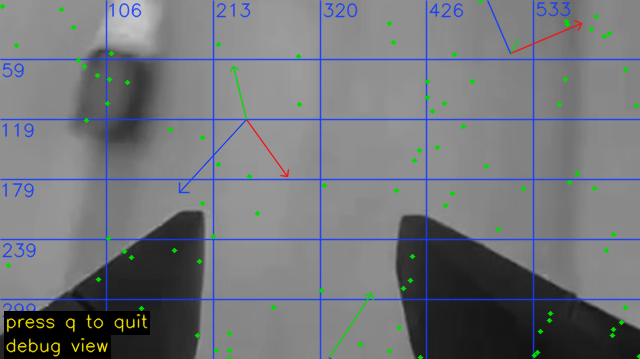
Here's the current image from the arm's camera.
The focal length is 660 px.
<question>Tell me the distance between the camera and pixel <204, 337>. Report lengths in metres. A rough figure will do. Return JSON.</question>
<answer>{"estimate_m": 0.18}</answer>
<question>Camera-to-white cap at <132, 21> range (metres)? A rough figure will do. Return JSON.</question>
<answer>{"estimate_m": 0.18}</answer>
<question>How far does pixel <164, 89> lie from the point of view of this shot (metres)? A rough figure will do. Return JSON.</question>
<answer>{"estimate_m": 0.19}</answer>
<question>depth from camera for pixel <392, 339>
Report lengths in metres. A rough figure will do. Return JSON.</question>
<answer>{"estimate_m": 0.18}</answer>
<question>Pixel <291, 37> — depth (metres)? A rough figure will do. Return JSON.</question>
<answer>{"estimate_m": 0.20}</answer>
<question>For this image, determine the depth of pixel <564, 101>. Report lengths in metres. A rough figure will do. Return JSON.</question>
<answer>{"estimate_m": 0.20}</answer>
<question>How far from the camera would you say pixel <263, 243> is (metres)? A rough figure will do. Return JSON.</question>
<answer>{"estimate_m": 0.19}</answer>
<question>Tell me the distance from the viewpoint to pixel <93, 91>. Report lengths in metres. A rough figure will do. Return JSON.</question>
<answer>{"estimate_m": 0.17}</answer>
